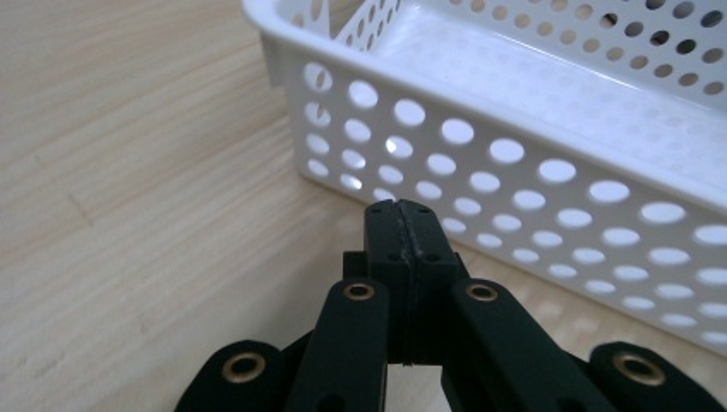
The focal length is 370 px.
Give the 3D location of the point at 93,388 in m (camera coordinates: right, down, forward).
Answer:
(-0.083, 0.056, 0.113)

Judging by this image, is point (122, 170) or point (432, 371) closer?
point (432, 371)

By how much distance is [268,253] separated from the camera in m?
0.142

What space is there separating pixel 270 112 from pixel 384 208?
102mm

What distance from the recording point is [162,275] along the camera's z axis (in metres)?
0.133

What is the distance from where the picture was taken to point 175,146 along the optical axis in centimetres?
16.3

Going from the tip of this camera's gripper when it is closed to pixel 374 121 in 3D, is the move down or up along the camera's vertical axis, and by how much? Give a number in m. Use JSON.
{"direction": "up", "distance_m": 0.035}

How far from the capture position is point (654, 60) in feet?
0.689

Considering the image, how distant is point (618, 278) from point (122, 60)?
24.2cm

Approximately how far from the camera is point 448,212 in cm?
13.7

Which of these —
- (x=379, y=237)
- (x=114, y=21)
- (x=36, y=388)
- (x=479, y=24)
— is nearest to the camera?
(x=379, y=237)

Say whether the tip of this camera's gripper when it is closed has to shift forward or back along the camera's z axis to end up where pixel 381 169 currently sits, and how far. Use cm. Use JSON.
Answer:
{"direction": "forward", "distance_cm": 2.2}

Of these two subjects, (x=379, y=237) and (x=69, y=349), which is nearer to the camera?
(x=379, y=237)

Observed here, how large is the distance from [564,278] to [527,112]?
0.099 metres

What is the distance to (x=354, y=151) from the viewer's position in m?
0.138

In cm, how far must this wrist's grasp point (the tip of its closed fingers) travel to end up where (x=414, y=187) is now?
2.3

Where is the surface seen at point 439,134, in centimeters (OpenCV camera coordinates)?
(2.3, -2.2, 11.4)

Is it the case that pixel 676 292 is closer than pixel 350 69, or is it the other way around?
pixel 350 69

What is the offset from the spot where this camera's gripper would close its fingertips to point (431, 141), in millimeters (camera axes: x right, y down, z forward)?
(12, -28, 4)

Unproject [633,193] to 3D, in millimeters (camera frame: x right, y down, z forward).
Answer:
(75, -4, 102)

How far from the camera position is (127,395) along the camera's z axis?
11.3 cm

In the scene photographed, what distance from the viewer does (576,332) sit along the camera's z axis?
0.141 meters

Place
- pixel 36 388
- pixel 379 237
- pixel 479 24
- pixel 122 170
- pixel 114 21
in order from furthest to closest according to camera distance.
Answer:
1. pixel 479 24
2. pixel 114 21
3. pixel 122 170
4. pixel 36 388
5. pixel 379 237

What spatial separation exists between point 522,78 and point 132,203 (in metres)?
0.211

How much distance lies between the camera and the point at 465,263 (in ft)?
0.494

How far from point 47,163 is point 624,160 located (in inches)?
8.05

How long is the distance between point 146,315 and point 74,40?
0.520 ft
